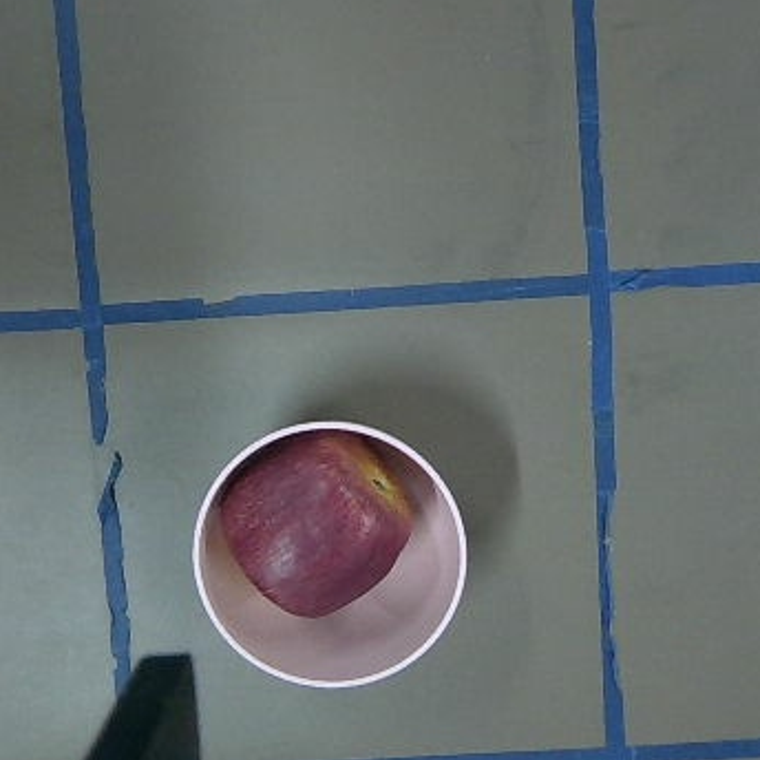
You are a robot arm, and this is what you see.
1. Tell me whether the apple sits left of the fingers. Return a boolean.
true
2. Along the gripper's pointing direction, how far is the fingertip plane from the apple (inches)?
12
